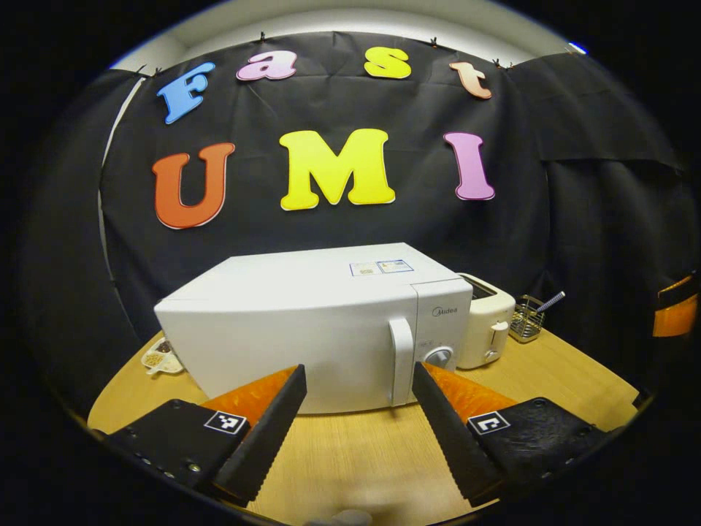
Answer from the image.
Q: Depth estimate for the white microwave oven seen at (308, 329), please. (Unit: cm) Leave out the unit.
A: 24.2
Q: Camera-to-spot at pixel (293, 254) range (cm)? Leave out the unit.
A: 47.1
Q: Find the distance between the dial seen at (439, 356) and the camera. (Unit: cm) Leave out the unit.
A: 26.7
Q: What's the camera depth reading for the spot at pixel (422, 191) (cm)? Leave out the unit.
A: 70.2
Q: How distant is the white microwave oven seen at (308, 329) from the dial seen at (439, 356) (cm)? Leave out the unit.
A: 17.4
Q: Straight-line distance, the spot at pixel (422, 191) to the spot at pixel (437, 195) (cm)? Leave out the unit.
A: 5.5
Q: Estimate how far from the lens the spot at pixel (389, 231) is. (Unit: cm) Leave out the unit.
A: 72.1
